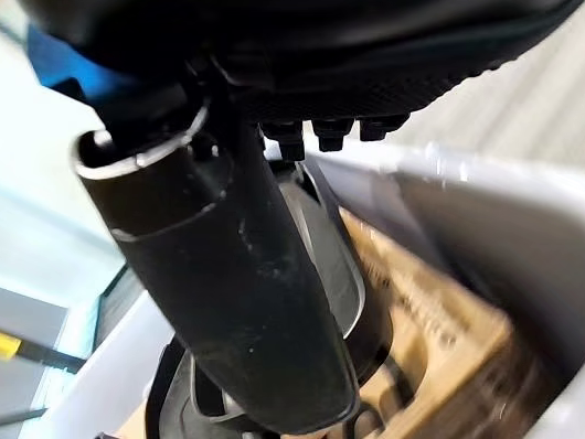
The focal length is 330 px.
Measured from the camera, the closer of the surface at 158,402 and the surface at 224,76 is the surface at 224,76.
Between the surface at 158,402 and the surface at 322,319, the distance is 30 cm.
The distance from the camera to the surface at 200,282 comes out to 7 cm.
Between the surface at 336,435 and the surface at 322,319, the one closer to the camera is the surface at 322,319.
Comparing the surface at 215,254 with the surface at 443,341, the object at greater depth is the surface at 443,341.
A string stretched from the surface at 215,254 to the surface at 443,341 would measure 16 cm.
